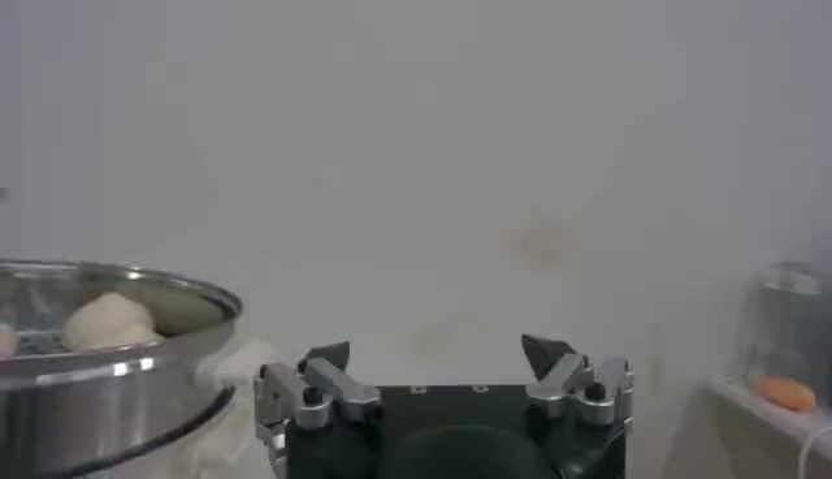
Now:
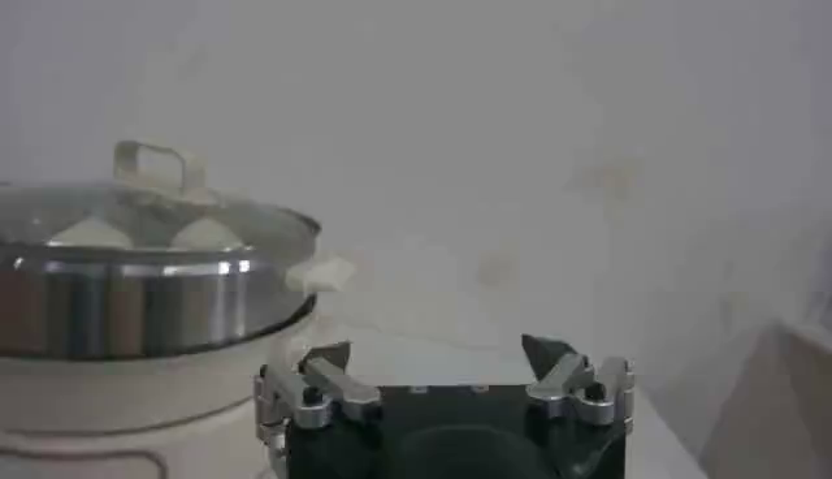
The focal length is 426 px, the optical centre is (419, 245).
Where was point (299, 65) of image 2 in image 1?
[235, 130]
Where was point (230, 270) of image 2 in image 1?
[130, 370]
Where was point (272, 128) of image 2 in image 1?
[203, 192]
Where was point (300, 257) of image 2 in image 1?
[217, 344]
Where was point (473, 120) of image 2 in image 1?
[412, 189]
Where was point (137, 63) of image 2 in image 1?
[54, 120]
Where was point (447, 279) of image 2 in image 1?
[387, 348]
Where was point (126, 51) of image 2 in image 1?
[43, 108]
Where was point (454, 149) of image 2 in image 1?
[393, 216]
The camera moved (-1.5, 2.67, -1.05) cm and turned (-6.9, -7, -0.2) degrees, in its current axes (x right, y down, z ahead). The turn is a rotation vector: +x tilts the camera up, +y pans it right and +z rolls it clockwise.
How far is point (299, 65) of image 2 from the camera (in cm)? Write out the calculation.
Same point in image 1: (235, 130)
Lens distortion: small
Without the rotation = (235, 130) rotated by (6.9, 7, 0.2) degrees = (289, 79)
Disparity in y = 79 − 65 = 14 px
Pixels from centre = 79 − 245 = -166 px
Depth = (focal length × move down − pixels from centre × move ahead) ÷ disparity = (426 × 2.67 − (-166) × (-1.05)) ÷ 14 = (1137.42 − 174.3) ÷ 14 = 963.12 ÷ 14 = 68.8 cm
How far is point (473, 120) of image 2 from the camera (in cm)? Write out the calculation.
Same point in image 1: (412, 189)
Lens distortion: small
Without the rotation = (412, 189) rotated by (6.9, 7, 0.2) degrees = (465, 135)
Disparity in y = 135 − 120 = 15 px
Pixels from centre = 135 − 245 = -110 px
Depth = (focal length × move down − pixels from centre × move ahead) ÷ disparity = (426 × 2.67 − (-110) × (-1.05)) ÷ 15 = (1137.42 − 115.5) ÷ 15 = 1021.92 ÷ 15 = 68.1 cm
